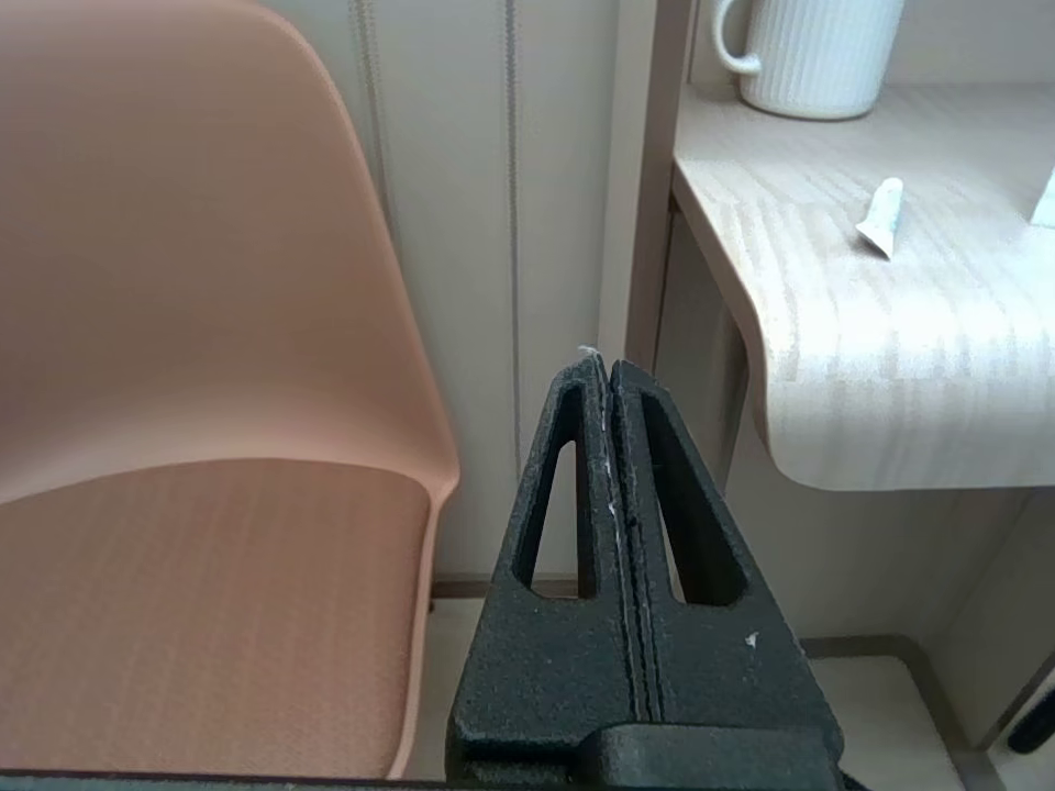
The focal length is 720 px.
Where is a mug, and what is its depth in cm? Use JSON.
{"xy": [809, 69], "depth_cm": 39.7}
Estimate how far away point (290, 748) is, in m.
0.362
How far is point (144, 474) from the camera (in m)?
0.548
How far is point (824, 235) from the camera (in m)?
0.290
